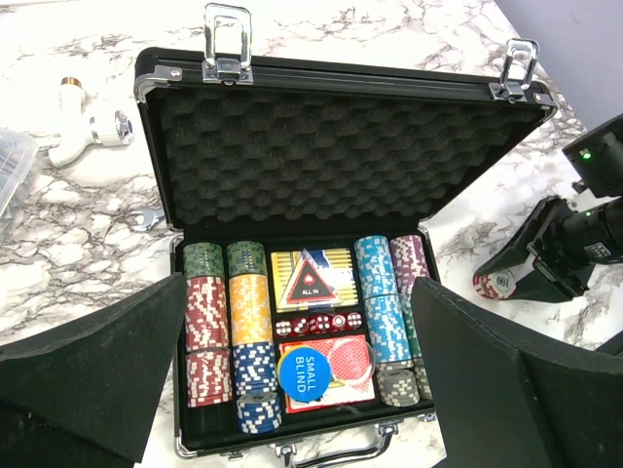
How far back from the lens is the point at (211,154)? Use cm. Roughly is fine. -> 29 centimetres or so.
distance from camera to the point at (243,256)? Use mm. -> Estimated at 386 millimetres.
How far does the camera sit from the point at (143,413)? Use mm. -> Maybe 114 millimetres.
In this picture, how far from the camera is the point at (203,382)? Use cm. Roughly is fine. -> Depth: 34 centimetres.
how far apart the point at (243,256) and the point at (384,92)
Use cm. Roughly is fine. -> My estimate is 21 centimetres.
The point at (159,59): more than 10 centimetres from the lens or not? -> yep
